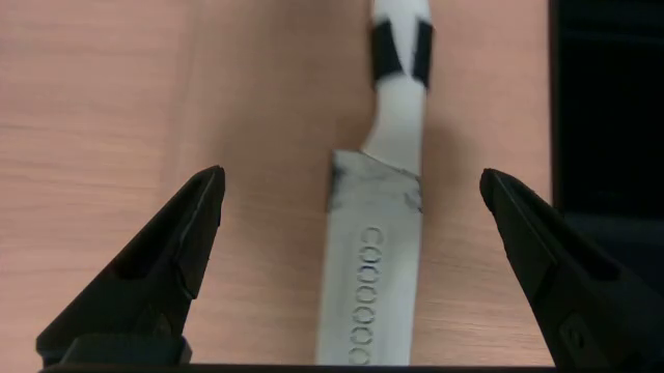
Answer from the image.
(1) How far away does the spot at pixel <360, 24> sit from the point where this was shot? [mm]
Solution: 199
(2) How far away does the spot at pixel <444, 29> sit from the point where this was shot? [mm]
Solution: 201
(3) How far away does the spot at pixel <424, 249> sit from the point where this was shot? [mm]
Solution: 175
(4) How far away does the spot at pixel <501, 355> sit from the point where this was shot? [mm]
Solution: 167
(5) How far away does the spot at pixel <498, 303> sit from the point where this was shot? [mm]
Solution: 171
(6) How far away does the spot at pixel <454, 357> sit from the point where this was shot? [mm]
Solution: 166
